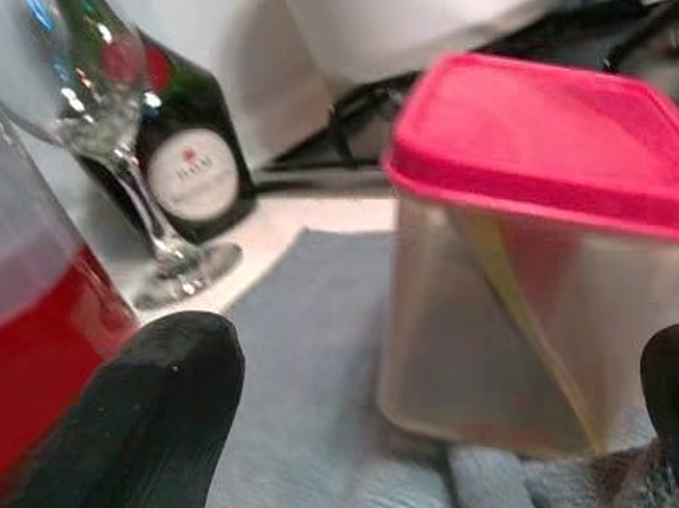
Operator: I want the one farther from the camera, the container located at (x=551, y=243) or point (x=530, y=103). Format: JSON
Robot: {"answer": "point (x=530, y=103)"}
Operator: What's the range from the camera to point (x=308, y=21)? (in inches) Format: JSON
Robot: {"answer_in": 16.3}
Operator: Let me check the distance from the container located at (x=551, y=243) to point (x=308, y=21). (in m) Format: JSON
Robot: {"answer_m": 0.342}
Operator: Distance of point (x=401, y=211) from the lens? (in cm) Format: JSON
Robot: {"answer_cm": 11.8}
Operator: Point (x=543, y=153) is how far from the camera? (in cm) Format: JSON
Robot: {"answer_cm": 11.4}
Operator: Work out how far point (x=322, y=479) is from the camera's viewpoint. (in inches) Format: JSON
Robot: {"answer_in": 6.5}
